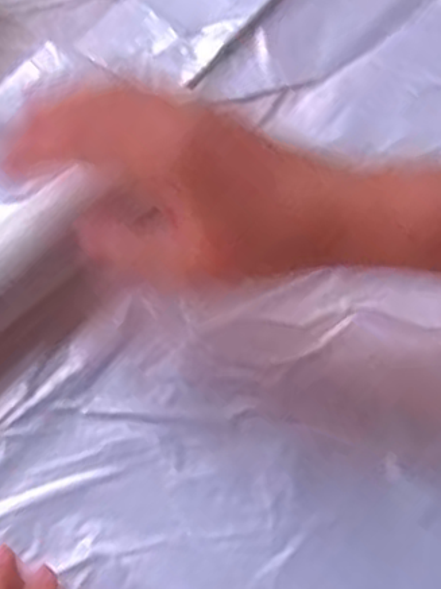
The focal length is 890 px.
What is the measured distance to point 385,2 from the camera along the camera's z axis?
487 millimetres

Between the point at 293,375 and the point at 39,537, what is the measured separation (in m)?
0.128

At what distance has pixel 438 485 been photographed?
0.388 metres

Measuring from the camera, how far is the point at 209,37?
468 millimetres

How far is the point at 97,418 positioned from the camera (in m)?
0.384

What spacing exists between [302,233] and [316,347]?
97 millimetres

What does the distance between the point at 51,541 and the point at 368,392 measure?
149 mm

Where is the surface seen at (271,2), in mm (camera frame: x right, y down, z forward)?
(27, -159, 483)

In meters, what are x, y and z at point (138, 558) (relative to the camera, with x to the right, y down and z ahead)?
(-0.034, 0.106, 0.364)

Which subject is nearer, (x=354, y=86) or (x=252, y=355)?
(x=252, y=355)

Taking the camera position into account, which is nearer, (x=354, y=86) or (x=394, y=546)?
(x=394, y=546)

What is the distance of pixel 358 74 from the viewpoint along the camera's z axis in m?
0.460

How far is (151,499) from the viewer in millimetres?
374

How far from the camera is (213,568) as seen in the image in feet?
1.200

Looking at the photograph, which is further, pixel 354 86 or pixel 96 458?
pixel 354 86

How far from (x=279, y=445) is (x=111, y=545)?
0.268ft

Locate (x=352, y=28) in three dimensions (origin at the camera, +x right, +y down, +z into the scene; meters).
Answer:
(0.069, -0.141, 0.479)

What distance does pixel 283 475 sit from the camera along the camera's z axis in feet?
1.255

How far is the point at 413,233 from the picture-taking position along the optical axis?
0.323 metres

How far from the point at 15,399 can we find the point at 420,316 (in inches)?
7.24

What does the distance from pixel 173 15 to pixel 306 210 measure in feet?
0.666
